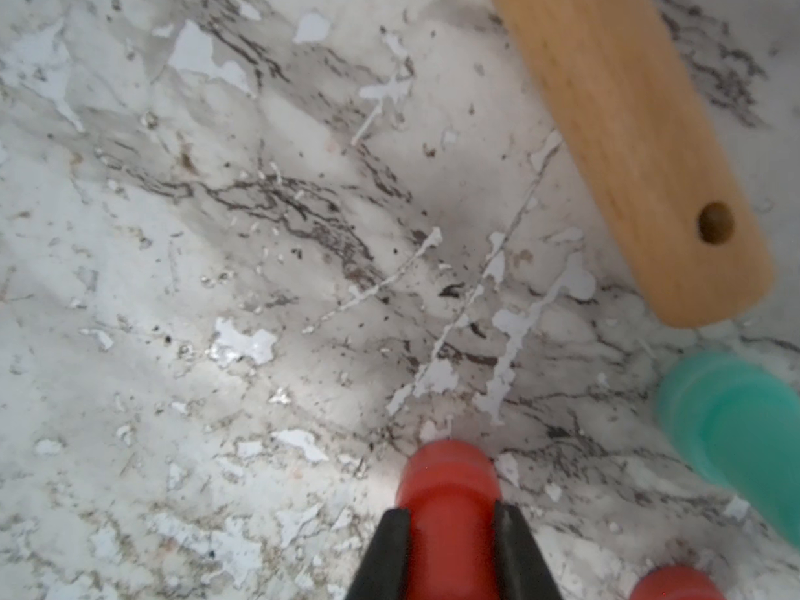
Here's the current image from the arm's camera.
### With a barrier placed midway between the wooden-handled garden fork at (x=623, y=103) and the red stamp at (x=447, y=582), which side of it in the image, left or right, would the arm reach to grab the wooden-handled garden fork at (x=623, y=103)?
right

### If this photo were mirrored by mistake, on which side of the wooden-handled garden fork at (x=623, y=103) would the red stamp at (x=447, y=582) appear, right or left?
right

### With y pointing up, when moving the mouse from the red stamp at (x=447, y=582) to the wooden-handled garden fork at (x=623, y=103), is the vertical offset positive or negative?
positive

